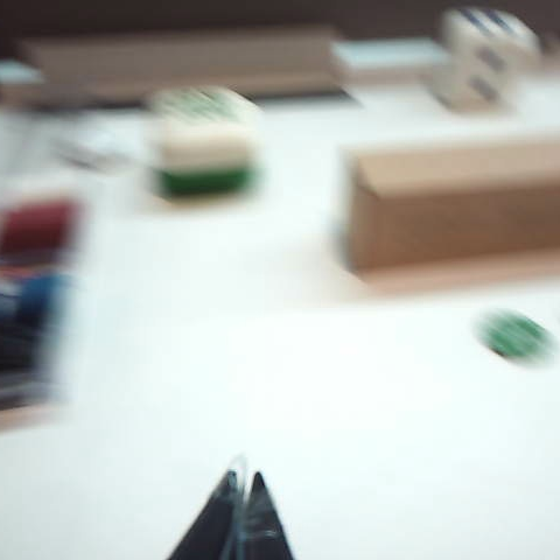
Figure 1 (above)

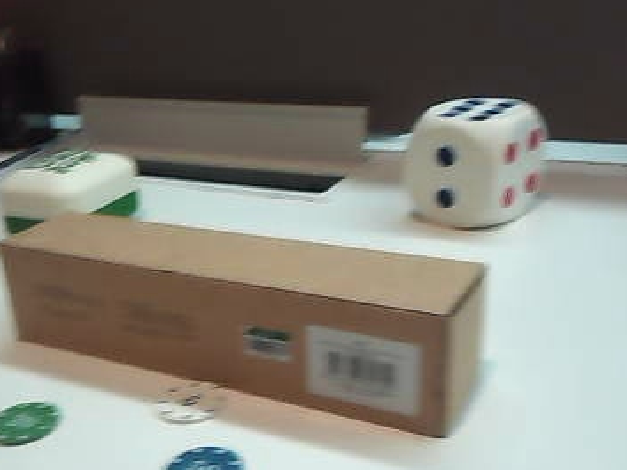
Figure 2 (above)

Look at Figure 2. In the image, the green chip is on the left.
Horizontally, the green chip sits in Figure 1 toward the right.
